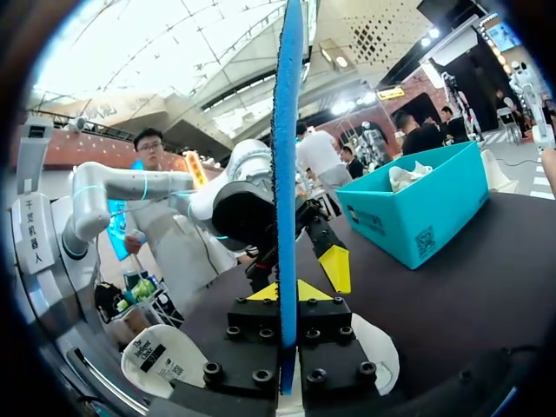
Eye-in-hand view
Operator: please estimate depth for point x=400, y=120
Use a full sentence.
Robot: The camera sees point x=400, y=120 at a depth of 1.30 meters.
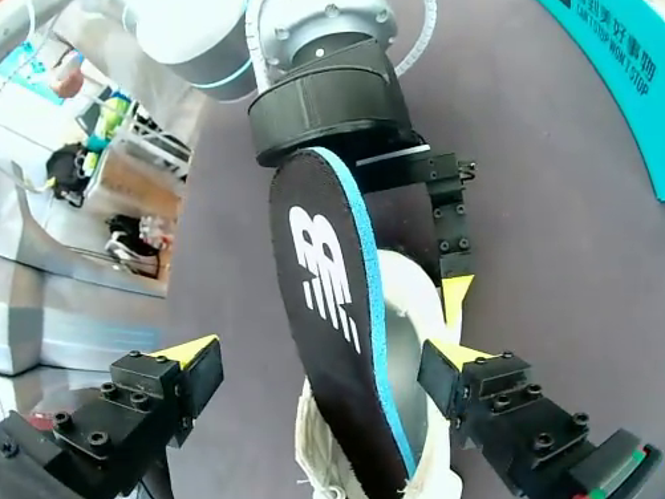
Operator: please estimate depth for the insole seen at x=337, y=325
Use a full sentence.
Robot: The camera sees the insole seen at x=337, y=325 at a depth of 0.11 meters.
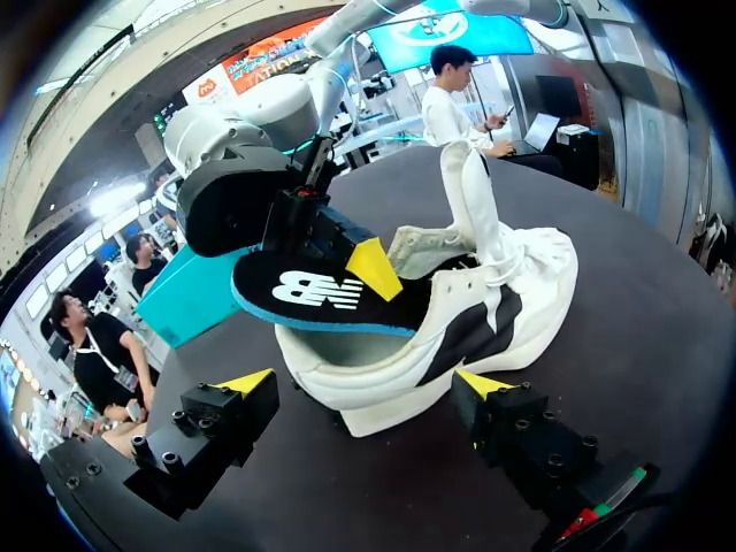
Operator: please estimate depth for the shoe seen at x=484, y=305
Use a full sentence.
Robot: The camera sees the shoe seen at x=484, y=305 at a depth of 0.15 meters.
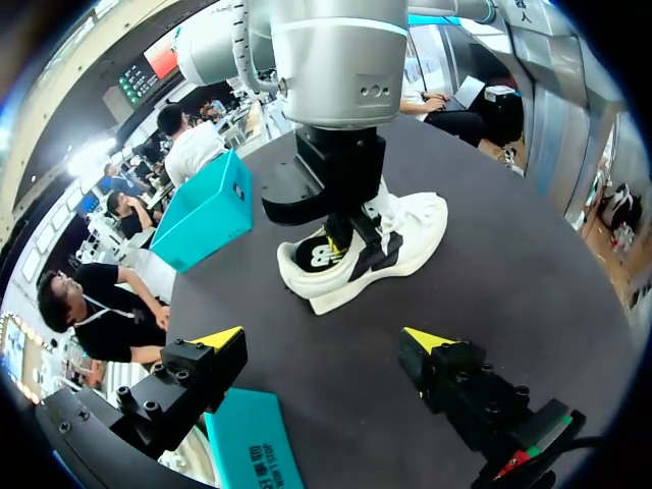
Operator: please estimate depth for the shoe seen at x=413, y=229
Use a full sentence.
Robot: The camera sees the shoe seen at x=413, y=229 at a depth of 0.29 meters.
